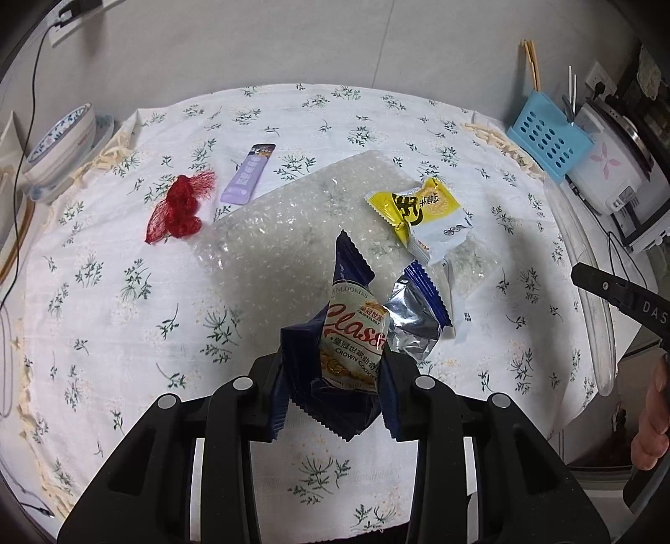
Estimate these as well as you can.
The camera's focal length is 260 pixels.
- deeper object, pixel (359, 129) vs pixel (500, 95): pixel (500, 95)
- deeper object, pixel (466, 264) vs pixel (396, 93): pixel (396, 93)
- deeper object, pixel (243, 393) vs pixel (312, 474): pixel (312, 474)
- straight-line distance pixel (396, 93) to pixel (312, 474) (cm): 51.6
